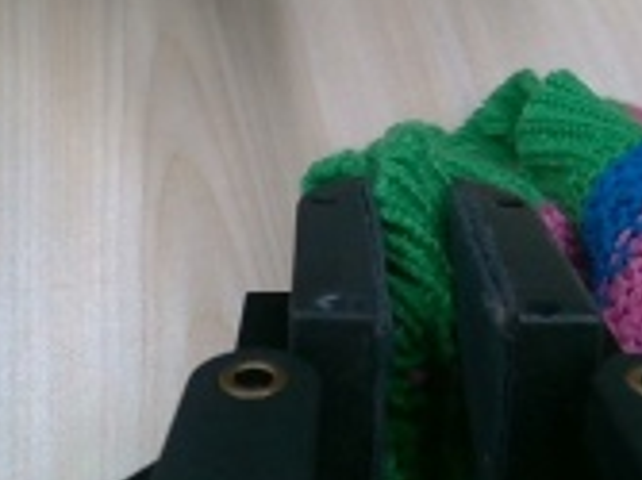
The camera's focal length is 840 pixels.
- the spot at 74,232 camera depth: 204 millimeters.
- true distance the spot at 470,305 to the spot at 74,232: 138 millimeters.
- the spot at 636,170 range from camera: 135 millimeters.
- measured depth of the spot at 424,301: 102 millimeters.
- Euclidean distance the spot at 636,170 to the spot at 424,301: 54 millimeters.
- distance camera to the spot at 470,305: 88 millimeters.
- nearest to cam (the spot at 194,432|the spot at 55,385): The spot at 194,432.
